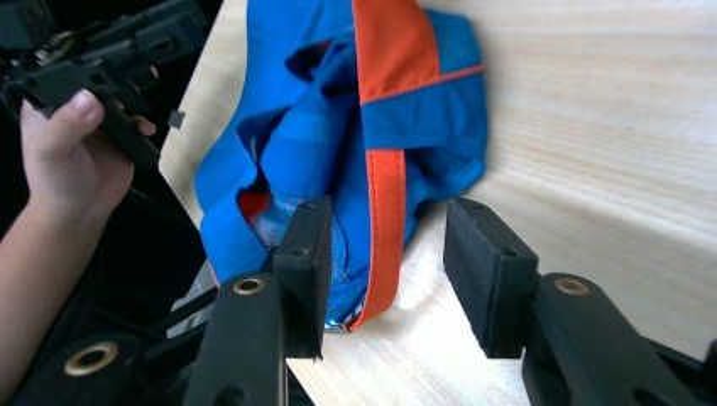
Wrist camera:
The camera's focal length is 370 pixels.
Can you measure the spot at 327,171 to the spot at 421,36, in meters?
0.076 meters

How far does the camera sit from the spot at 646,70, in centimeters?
12.0 centimeters

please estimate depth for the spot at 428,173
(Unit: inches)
6.1 inches

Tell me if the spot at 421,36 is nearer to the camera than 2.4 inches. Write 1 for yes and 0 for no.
0

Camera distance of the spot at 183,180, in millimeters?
378 millimeters

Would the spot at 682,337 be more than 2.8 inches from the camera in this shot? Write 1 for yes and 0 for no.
1

